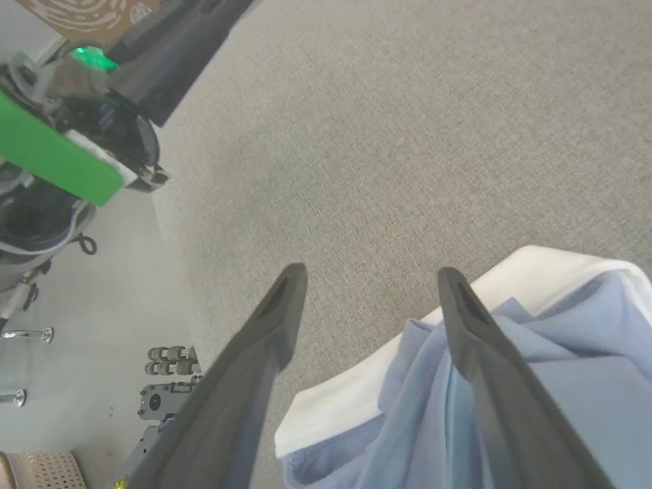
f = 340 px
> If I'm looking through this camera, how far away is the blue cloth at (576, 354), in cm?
13.0 cm
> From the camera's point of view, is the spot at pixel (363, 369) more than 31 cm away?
nope
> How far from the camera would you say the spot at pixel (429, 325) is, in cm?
17.9 cm
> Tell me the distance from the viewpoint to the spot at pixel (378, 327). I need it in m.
0.199 m
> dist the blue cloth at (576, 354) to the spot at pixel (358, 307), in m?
0.116 m
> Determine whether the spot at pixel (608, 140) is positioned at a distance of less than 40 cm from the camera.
yep
